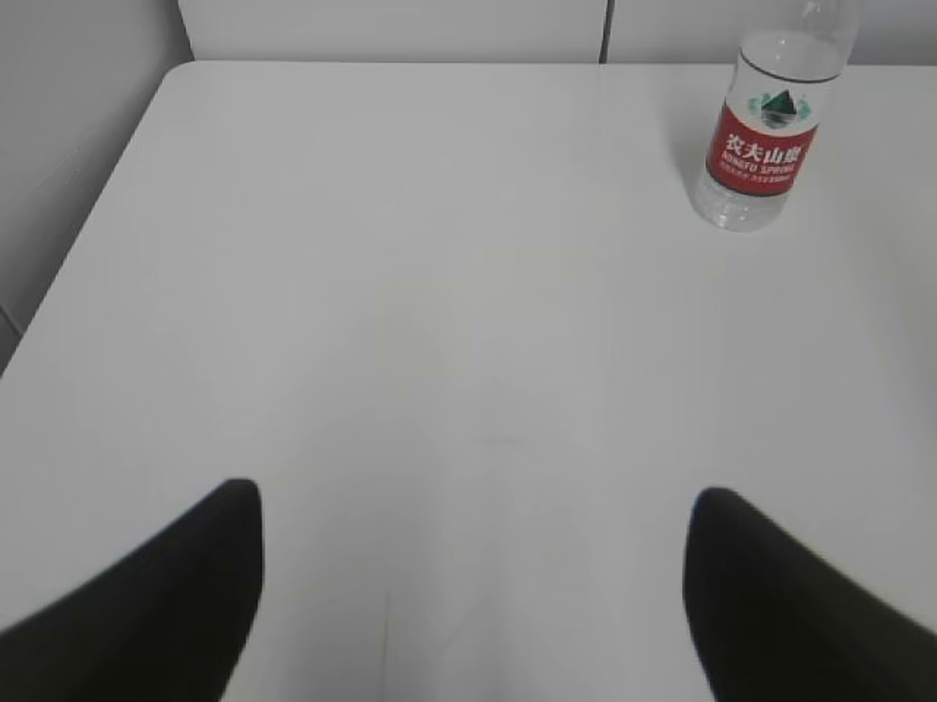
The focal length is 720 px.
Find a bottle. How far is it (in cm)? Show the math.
Location: (795, 50)
Opposite edges: (728, 93), (817, 122)
Apparent span = sqrt((817 - 728)**2 + (122 - 93)**2) = 94 px
Real span ~ 5.8 cm
Distance from the camera = focal length * real span / apparent span = 720 * 5.8 / 94 = 44.4 cm
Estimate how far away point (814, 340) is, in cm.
45.9
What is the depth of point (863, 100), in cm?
64.6
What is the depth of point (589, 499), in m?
0.387
